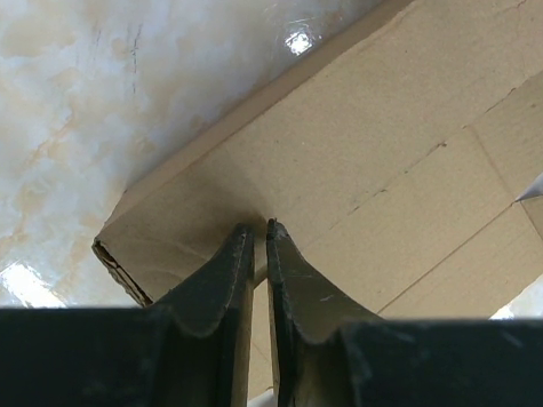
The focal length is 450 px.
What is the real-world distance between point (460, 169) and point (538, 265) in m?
0.08

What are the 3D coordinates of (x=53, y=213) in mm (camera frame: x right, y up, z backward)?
(-108, -5, -218)

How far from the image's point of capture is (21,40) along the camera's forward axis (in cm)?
20.0

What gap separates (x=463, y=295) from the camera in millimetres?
272

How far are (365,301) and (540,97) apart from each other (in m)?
0.15

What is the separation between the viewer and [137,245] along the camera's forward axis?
0.471ft

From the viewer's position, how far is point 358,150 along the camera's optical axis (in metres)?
0.15

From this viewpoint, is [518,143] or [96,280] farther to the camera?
[518,143]

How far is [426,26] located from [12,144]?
0.19 m

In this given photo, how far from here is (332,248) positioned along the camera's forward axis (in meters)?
0.25

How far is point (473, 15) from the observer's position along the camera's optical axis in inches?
5.90

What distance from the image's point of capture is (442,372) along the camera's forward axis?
0.106 ft

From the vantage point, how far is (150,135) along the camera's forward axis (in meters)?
0.22

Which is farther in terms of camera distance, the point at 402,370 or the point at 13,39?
the point at 13,39

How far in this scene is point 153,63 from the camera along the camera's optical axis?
214 millimetres

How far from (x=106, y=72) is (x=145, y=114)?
2.7 centimetres

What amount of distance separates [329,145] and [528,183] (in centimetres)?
17.7

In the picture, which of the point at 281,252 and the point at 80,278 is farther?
the point at 80,278

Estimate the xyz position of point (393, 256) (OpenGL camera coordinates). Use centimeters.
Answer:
(6.9, -3.0, -25.7)

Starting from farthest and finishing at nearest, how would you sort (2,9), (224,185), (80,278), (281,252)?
(80,278), (2,9), (224,185), (281,252)

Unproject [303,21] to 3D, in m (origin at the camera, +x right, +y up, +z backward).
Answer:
(0.016, 0.094, -0.225)

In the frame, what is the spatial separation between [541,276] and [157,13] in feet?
0.90

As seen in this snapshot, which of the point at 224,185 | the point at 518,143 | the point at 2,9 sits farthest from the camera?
the point at 518,143
